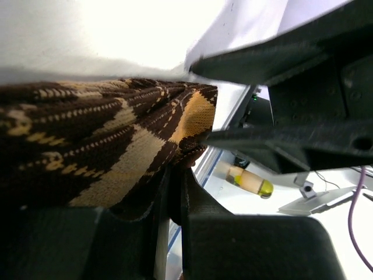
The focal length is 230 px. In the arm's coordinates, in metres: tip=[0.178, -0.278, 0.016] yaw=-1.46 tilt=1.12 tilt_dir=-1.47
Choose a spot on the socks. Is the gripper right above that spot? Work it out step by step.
Socks: at (105, 140)
Going straight down, the gripper lands at: (159, 161)
Error right in the image ≈ -0.042 m
Error up in the image ≈ 0.077 m
Image right, in the arm's axes = (cos(yaw), sin(yaw)) = (cos(-1.46), sin(-1.46)) = (0.111, -0.994)
Image up, in the arm's axes = (-sin(yaw), cos(yaw)) = (0.994, 0.111)
Move = error right × image right + error up × image up = -0.042 × (0.111, -0.994) + 0.077 × (0.994, 0.111) = (0.072, 0.050) m
Goal = tip + move = (0.178, -0.278) + (0.072, 0.050) = (0.250, -0.228) m
Length of the move = √(0.072² + 0.050²) = 0.088 m
Lined up (within 0.02 m)? 0.088 ≥ 0.02, so no
